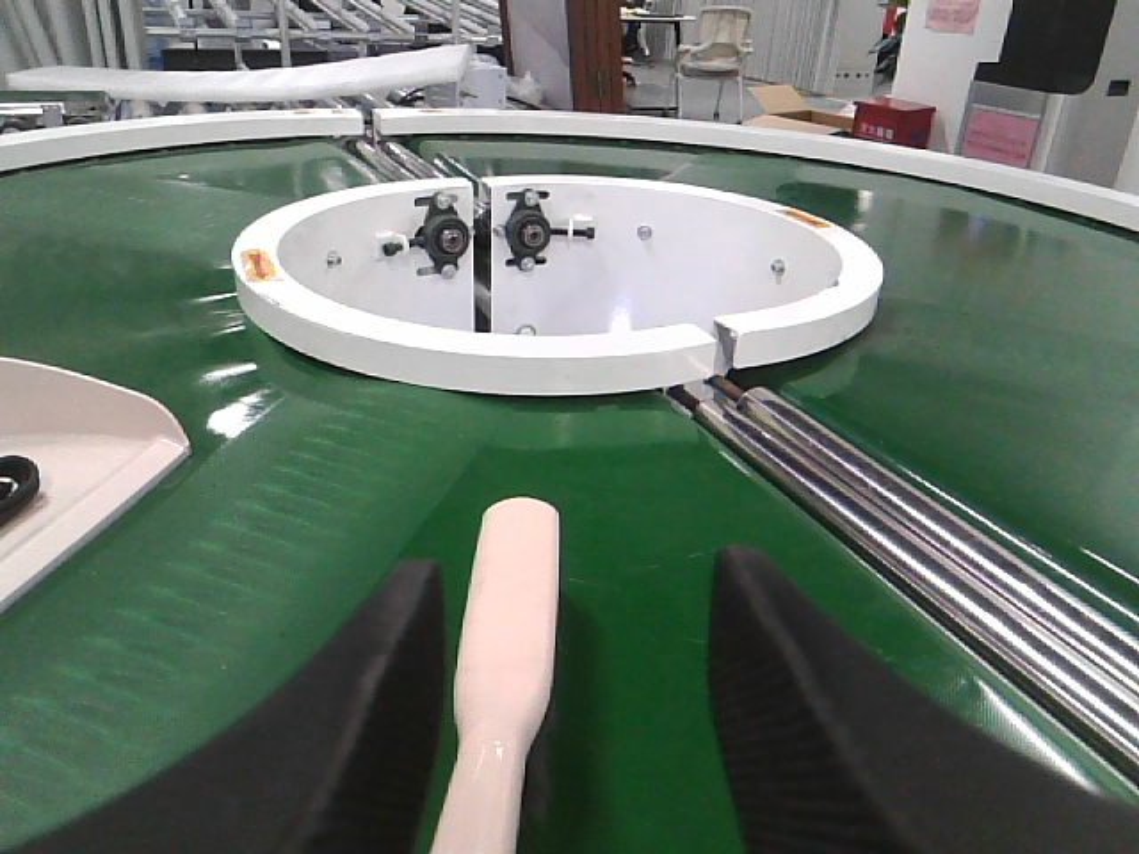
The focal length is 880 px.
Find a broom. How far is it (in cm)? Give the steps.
Position in the image: (502, 643)
Opposite edges: (456, 672), (552, 684)
Size in pixels = √((552 − 456)² + (684 − 672)²) = 97 px
Actual size ≈ 3.6 cm
Distance = focal length × actual size ÷ size in pixels = 880 × 3.6 ÷ 97 = 32.7 cm
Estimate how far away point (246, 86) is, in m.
1.92
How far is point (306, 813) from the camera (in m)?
0.07
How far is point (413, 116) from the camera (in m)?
1.58
